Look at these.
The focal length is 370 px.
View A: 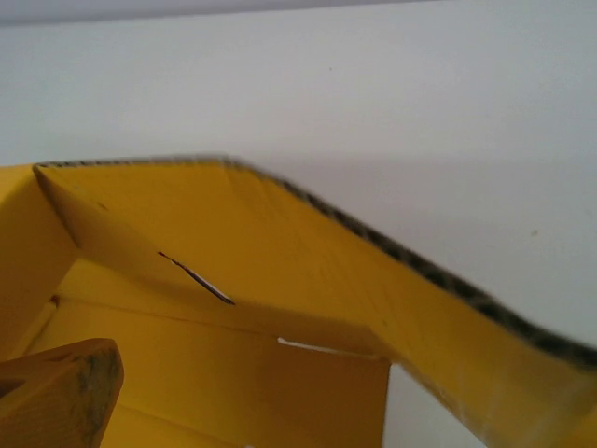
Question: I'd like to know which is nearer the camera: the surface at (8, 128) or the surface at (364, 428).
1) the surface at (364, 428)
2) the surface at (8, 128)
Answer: 1) the surface at (364, 428)

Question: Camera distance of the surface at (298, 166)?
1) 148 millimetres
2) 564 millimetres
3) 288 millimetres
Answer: 3) 288 millimetres

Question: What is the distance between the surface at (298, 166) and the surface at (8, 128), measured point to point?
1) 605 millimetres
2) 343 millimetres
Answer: 2) 343 millimetres

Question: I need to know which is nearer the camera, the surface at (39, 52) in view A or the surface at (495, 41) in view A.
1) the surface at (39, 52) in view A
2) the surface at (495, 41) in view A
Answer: 2) the surface at (495, 41) in view A

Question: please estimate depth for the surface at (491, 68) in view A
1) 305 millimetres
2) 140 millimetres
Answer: 1) 305 millimetres

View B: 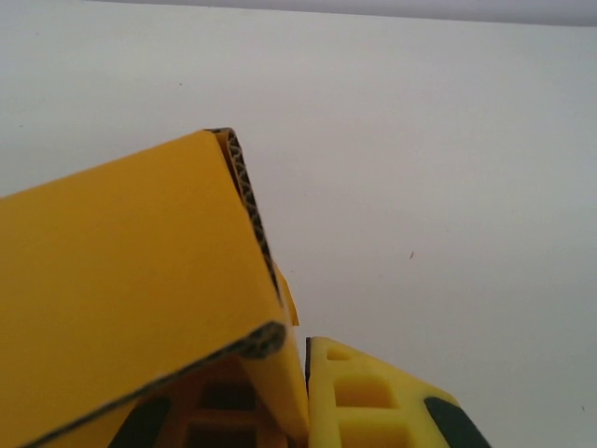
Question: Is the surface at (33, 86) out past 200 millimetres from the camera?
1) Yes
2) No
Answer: 1) Yes

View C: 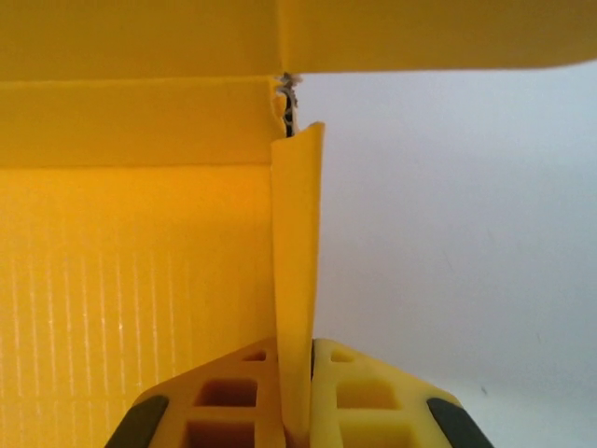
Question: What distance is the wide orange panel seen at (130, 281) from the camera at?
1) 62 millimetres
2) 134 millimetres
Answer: 2) 134 millimetres

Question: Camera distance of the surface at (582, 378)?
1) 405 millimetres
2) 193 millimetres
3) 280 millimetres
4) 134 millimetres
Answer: 4) 134 millimetres

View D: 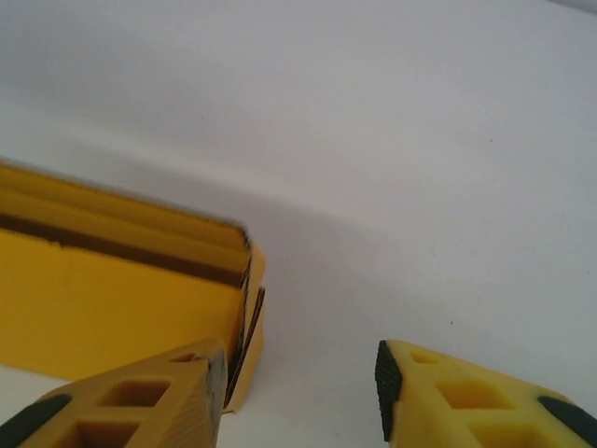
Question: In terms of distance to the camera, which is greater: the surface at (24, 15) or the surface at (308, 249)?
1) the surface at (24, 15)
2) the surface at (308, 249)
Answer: 1) the surface at (24, 15)

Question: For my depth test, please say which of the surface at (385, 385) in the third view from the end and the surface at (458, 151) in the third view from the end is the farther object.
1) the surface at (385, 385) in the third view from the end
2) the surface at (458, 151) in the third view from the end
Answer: 2) the surface at (458, 151) in the third view from the end

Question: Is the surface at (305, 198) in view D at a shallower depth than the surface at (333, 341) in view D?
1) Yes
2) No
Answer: 2) No

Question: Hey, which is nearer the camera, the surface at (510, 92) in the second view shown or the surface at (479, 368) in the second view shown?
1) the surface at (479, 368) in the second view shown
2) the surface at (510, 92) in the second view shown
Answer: 1) the surface at (479, 368) in the second view shown

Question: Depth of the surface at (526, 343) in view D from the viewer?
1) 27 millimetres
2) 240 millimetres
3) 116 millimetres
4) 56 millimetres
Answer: 2) 240 millimetres

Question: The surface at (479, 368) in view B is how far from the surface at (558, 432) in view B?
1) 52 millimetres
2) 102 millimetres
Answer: 1) 52 millimetres

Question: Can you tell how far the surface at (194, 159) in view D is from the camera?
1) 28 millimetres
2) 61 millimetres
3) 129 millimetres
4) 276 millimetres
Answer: 4) 276 millimetres

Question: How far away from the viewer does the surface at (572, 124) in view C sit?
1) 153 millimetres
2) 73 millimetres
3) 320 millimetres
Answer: 1) 153 millimetres

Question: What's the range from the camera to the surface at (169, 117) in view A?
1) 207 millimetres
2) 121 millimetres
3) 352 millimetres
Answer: 3) 352 millimetres

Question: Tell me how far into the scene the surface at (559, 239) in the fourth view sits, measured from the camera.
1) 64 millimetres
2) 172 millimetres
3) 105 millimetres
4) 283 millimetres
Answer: 4) 283 millimetres

